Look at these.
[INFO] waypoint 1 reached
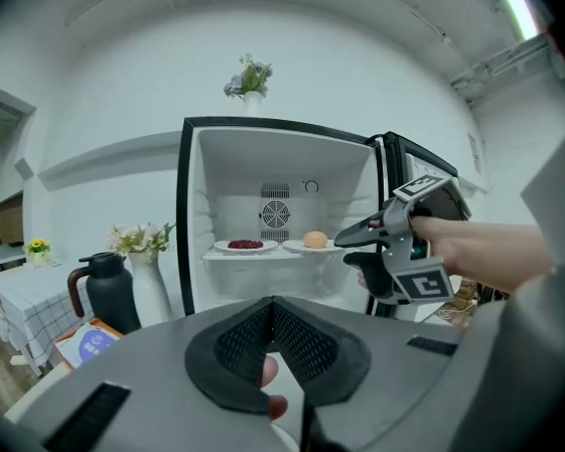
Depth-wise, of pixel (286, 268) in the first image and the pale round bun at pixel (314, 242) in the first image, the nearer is the pale round bun at pixel (314, 242) in the first image.
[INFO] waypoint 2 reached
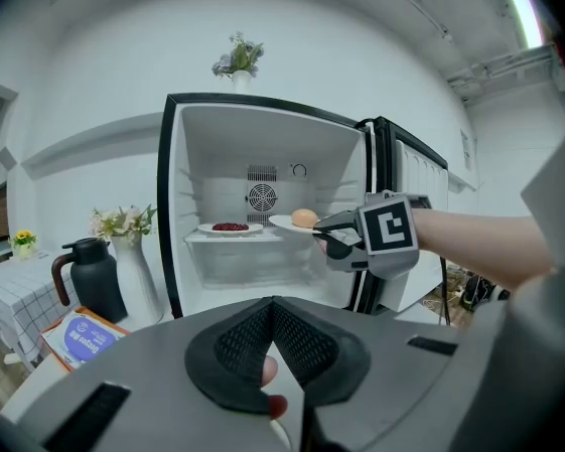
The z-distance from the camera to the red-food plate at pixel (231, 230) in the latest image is 30.4 centimeters.
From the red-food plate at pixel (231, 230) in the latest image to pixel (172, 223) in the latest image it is 11.9 centimeters.
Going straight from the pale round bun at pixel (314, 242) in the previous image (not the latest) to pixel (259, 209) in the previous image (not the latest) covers 20.1 centimeters.
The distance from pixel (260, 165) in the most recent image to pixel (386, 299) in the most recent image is 48.9 centimeters.
